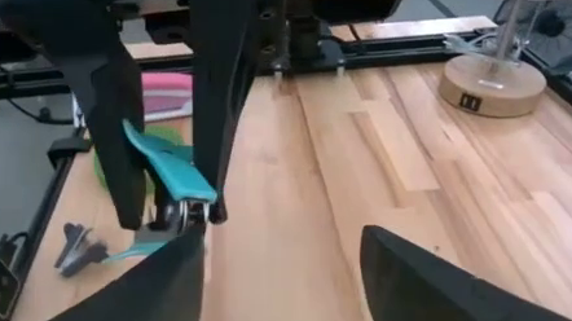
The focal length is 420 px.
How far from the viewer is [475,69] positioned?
0.68m

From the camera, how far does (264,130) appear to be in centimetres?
61.5

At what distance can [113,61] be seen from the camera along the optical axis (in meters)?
0.14

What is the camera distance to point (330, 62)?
732 millimetres

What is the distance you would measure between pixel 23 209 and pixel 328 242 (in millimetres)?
1728

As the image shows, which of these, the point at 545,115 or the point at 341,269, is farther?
the point at 545,115

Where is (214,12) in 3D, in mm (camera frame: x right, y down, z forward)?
(-22, -45, 129)

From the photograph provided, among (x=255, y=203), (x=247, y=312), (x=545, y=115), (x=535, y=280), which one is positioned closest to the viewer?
(x=247, y=312)

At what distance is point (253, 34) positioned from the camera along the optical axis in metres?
0.14

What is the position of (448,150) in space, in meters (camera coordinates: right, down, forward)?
(0.212, -0.012, 0.577)

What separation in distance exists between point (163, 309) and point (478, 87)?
65.6cm

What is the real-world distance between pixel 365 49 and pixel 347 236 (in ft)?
1.42

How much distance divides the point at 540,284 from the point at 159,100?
0.52m

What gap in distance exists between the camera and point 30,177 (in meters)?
1.87

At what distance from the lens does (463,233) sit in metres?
0.47

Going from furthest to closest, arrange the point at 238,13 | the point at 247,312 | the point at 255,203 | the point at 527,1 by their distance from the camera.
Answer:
the point at 527,1, the point at 255,203, the point at 247,312, the point at 238,13

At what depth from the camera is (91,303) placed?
6.2 centimetres

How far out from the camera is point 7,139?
211.6 centimetres

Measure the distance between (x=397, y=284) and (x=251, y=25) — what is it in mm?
89

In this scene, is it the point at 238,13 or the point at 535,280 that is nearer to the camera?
the point at 238,13

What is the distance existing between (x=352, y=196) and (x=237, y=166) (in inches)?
6.04

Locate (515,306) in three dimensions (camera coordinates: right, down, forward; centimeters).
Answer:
(3.6, 2.3, 6.8)

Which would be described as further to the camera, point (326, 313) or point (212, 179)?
point (326, 313)
